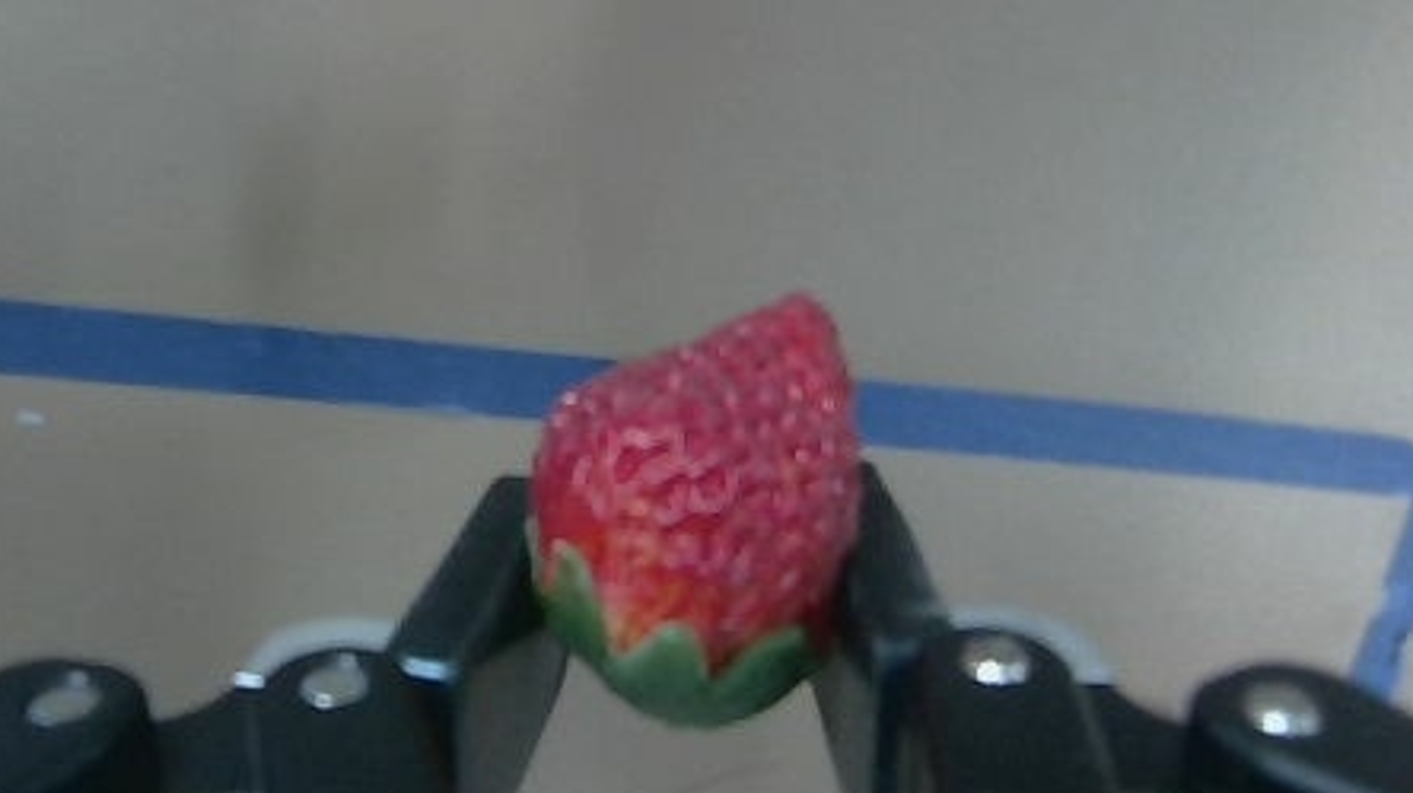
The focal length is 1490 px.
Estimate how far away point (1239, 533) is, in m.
0.228
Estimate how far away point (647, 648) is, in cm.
12.9
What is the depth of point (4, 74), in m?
0.172
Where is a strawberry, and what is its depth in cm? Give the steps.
Position in the image: (692, 523)
Opposite edges: (645, 357), (779, 694)
Size in the image = √((779 − 645)² + (694 − 357)²) = 363 px
Real size ≈ 3.3 cm
Distance = focal length × real size / size in the image = 1490 × 3.3 / 363 = 13.5 cm
